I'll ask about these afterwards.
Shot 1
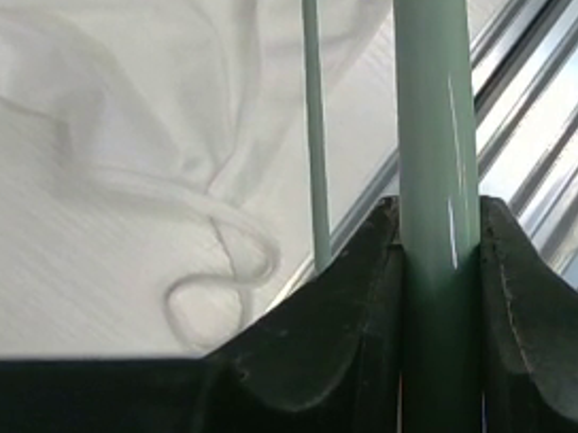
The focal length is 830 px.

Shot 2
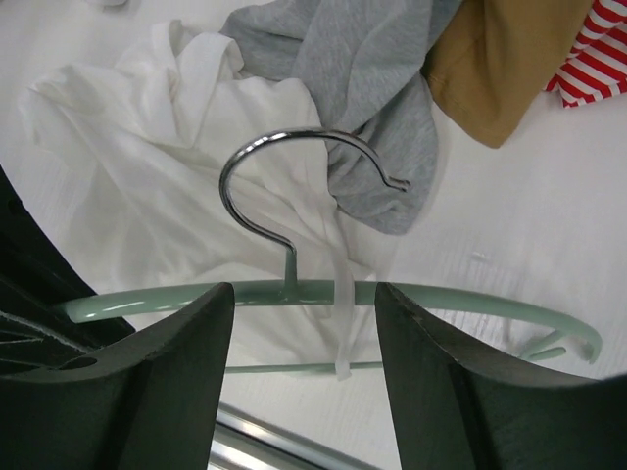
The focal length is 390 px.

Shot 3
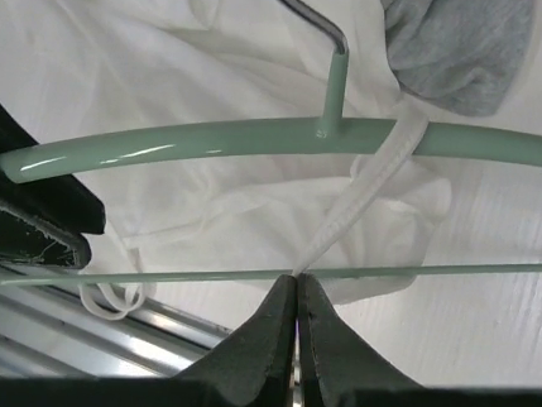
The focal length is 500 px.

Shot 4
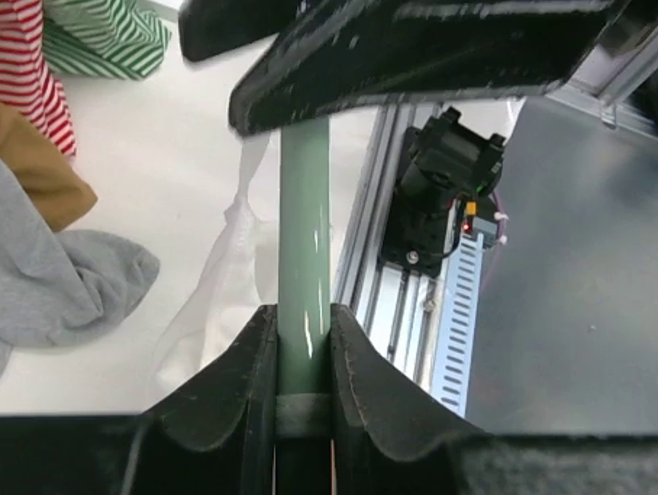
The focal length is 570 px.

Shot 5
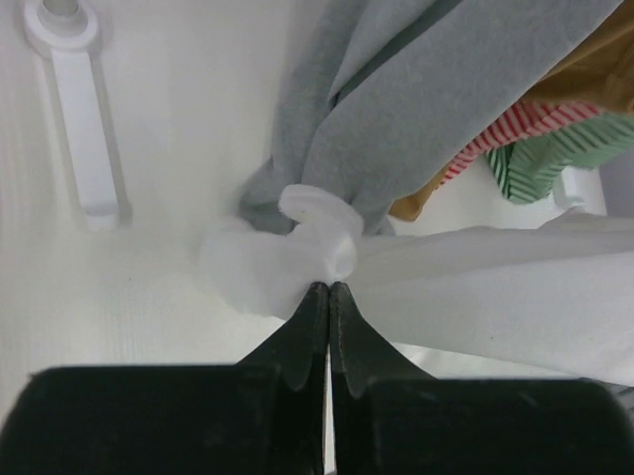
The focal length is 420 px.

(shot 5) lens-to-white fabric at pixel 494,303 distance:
17 centimeters
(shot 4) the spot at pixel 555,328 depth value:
64 centimeters
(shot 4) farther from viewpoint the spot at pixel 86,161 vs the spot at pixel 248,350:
the spot at pixel 86,161
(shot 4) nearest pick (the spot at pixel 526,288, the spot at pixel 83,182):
the spot at pixel 83,182
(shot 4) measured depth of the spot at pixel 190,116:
64 centimeters
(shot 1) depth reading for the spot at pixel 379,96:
41 centimeters
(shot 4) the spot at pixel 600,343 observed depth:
64 centimeters
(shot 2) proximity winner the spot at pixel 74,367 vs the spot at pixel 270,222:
the spot at pixel 74,367
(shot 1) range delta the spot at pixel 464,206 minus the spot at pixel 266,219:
-28 centimeters
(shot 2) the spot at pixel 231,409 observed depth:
30 centimeters
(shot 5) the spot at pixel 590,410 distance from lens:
3 centimeters
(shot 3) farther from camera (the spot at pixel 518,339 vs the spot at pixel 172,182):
the spot at pixel 172,182
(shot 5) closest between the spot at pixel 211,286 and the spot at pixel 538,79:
the spot at pixel 538,79
